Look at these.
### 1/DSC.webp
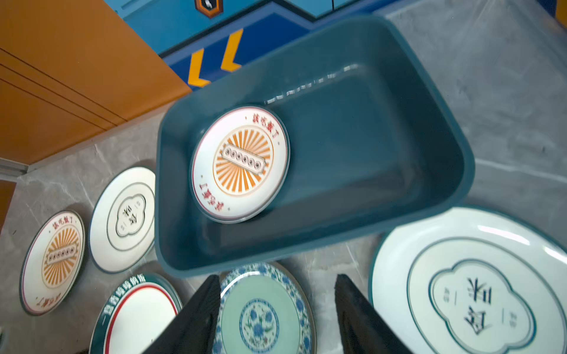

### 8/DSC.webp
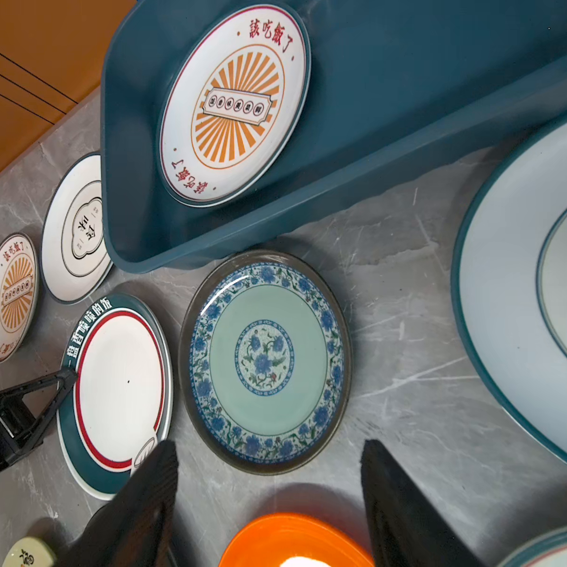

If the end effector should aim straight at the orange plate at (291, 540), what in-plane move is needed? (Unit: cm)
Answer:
1.7 to the right, then 15.0 down
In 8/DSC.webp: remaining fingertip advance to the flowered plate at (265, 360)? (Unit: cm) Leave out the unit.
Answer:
13.3
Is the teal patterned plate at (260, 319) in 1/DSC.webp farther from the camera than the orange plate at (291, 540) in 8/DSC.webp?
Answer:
Yes.
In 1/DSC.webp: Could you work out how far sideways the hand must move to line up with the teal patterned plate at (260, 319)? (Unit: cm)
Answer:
1.8 to the left
